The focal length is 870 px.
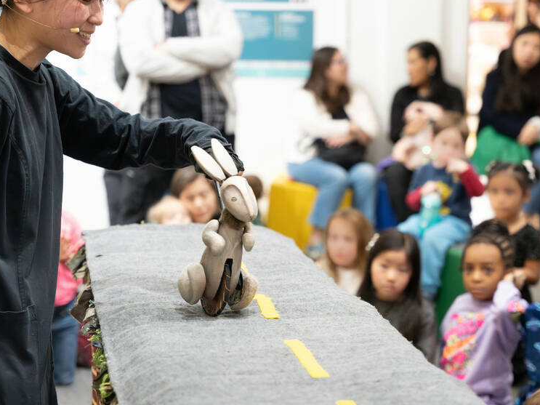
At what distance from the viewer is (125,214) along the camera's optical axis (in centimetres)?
488

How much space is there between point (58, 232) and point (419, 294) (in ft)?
6.46

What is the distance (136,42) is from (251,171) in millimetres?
1656

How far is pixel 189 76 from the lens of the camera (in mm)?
4683

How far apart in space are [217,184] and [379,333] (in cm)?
48

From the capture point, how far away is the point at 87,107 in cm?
202

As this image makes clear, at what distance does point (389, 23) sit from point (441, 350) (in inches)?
107

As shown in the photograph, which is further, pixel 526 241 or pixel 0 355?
pixel 526 241

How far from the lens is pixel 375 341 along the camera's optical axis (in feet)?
5.55

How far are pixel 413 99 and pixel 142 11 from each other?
1.75 meters

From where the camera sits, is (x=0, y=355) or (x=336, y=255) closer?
(x=0, y=355)

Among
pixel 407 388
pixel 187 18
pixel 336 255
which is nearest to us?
pixel 407 388

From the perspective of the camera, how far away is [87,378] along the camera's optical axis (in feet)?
13.0

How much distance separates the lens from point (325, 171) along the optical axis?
5164 millimetres

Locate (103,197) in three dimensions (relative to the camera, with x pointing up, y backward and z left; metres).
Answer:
(0.04, -6.12, 1.17)

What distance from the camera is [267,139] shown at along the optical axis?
20.2 ft

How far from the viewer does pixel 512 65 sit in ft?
16.6

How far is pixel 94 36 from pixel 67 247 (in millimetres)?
2561

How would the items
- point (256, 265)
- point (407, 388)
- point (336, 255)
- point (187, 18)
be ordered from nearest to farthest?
point (407, 388)
point (256, 265)
point (336, 255)
point (187, 18)

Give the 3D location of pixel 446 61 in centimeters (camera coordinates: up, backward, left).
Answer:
(92, -568, -115)

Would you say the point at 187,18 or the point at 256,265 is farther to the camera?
the point at 187,18

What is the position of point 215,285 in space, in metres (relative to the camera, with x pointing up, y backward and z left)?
(-0.18, -1.89, 0.12)

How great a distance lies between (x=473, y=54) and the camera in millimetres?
6189
